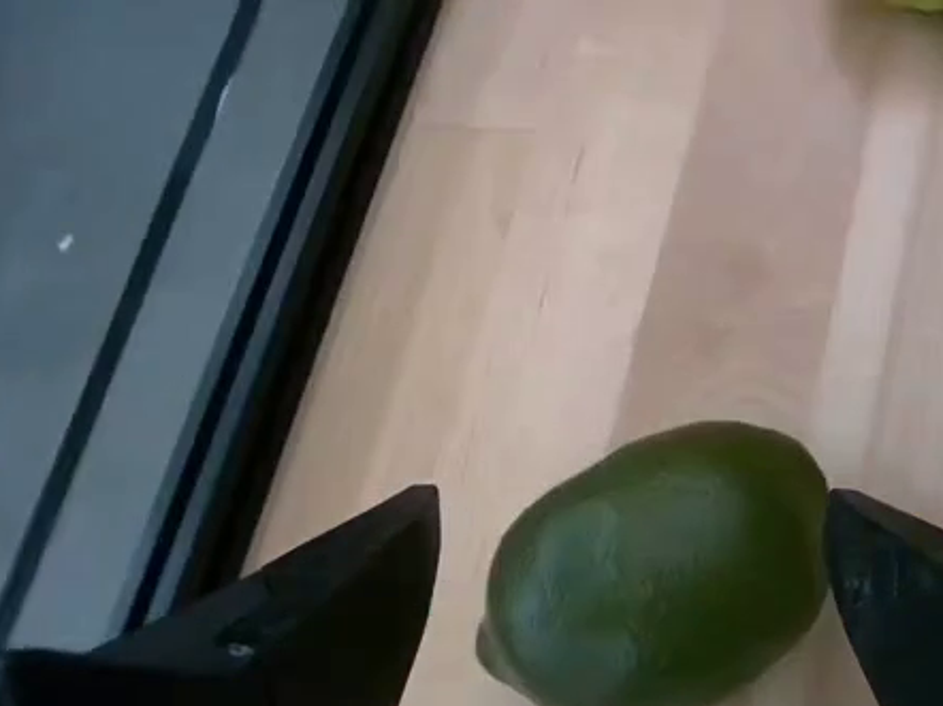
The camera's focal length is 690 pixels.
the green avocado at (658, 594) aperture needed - 1.9 inches.
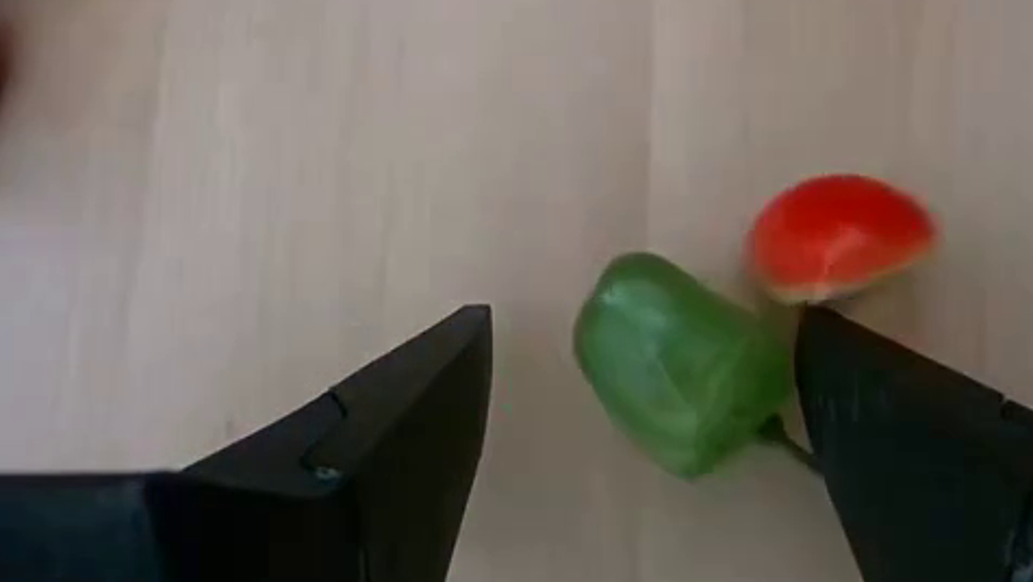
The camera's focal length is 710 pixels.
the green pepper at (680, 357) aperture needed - 1.3 inches.
